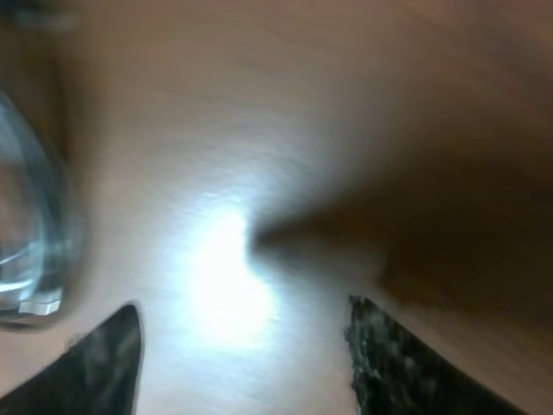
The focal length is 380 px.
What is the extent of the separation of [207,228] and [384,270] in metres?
0.06

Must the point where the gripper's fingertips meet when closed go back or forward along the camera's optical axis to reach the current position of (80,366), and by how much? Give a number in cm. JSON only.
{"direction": "back", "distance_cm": 2.8}

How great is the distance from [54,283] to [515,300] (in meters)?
0.16

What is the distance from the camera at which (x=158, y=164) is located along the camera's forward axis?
0.12 m

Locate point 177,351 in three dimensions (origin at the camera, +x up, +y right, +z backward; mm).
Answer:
(-54, -37, -138)

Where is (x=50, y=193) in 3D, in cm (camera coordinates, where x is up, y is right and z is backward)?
(0.6, -8.8, -13.6)

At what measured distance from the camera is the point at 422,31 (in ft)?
0.30

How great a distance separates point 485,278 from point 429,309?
1.6 cm

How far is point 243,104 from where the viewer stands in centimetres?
11.0

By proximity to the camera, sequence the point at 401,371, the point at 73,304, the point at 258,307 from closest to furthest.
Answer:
1. the point at 401,371
2. the point at 258,307
3. the point at 73,304

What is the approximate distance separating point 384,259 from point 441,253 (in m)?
0.01

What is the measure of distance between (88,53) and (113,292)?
8.9 centimetres

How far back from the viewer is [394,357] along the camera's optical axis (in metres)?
0.08

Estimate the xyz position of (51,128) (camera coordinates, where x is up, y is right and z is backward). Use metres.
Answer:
(0.030, -0.087, -0.135)

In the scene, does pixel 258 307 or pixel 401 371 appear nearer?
pixel 401 371

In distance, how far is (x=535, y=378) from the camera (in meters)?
0.10

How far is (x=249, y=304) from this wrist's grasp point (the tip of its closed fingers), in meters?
0.03

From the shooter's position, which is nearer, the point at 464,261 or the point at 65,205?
the point at 464,261

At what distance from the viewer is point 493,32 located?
0.09 meters

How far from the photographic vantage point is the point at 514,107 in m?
0.09

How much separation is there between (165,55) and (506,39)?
0.09 metres

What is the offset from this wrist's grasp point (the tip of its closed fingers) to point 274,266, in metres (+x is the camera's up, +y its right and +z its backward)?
(0.016, 0.009, -0.024)

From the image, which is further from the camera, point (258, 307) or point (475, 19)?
point (258, 307)

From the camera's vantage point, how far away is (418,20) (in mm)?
92

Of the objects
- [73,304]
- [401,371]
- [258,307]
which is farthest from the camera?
[73,304]

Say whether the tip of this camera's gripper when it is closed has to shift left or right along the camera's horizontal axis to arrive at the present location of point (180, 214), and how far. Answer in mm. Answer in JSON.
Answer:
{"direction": "left", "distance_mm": 23}

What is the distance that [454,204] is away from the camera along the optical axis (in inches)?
3.88
